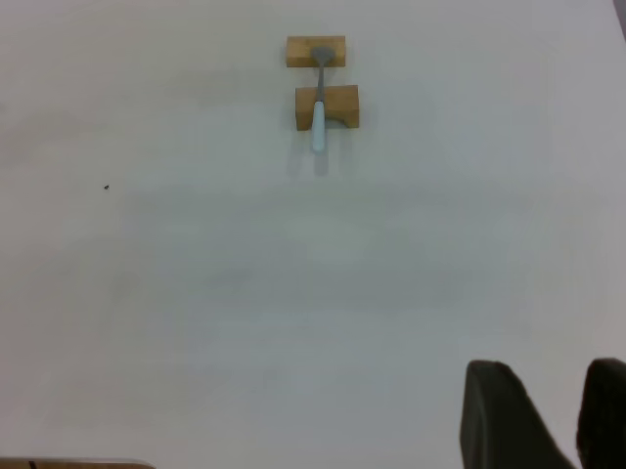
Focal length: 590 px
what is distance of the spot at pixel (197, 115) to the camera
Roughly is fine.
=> approx. 60 cm
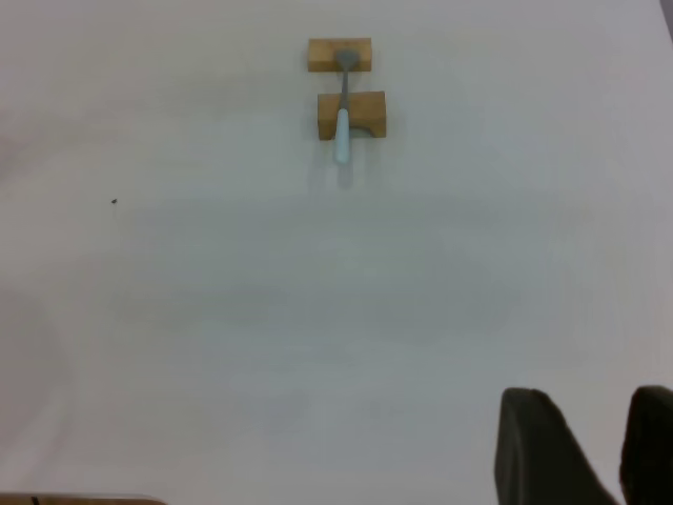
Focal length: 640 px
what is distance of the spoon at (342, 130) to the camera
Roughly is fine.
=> approx. 53 cm
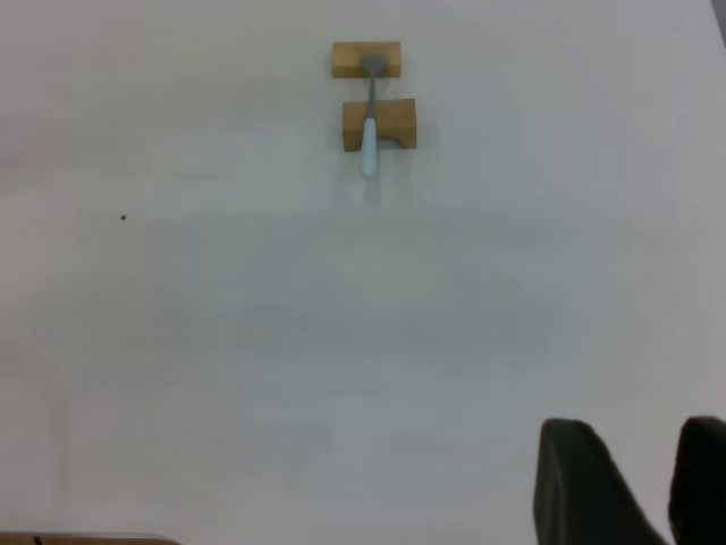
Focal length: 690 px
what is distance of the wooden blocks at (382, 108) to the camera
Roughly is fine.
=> approx. 57 cm
